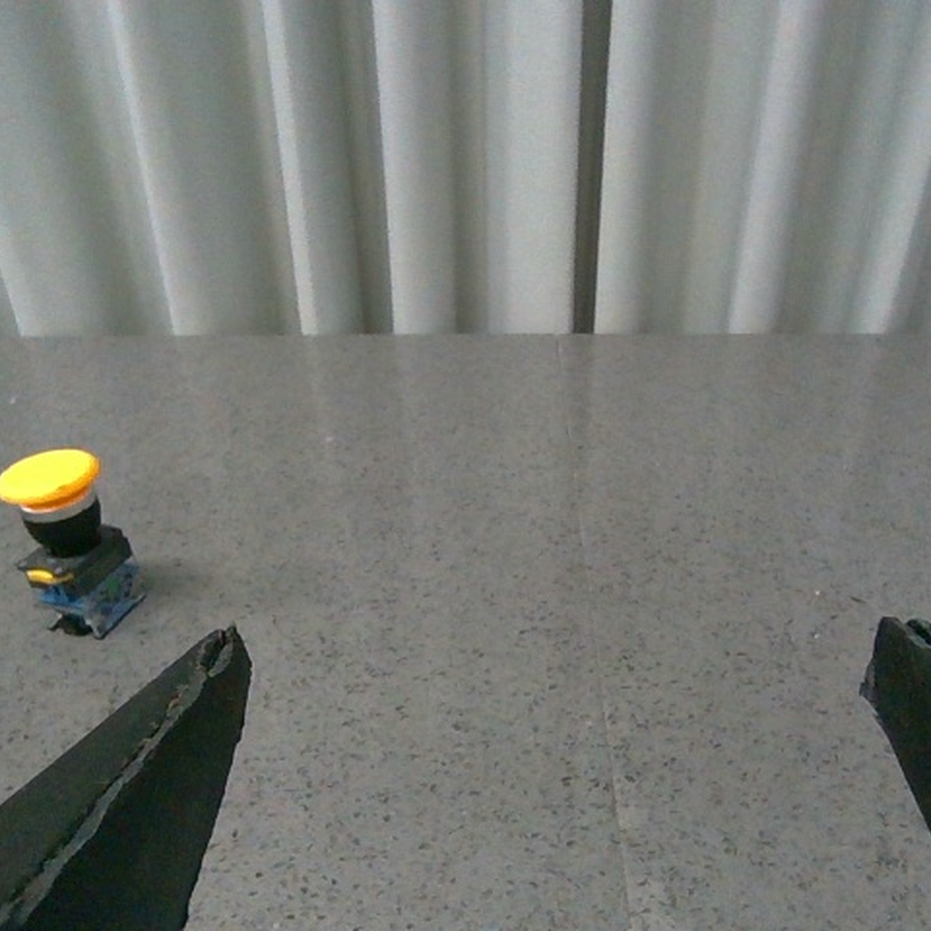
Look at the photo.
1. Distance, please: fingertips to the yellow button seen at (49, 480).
27.9 centimeters
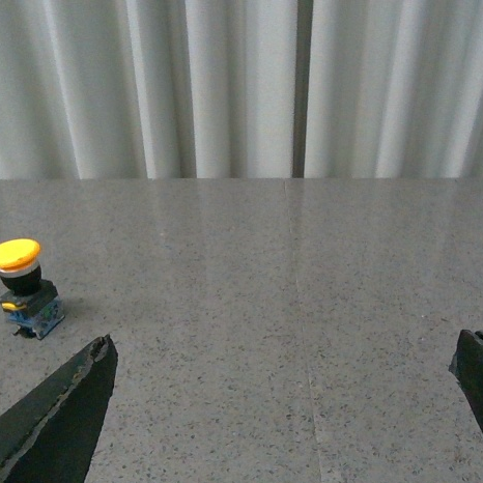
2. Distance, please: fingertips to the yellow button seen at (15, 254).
28.0 centimeters
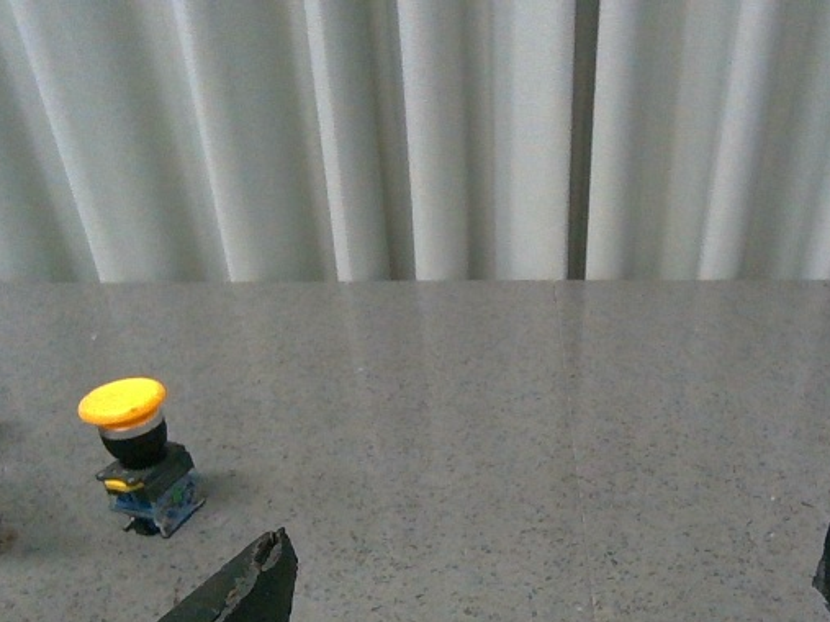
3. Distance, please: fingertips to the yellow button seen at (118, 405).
28.0 centimeters
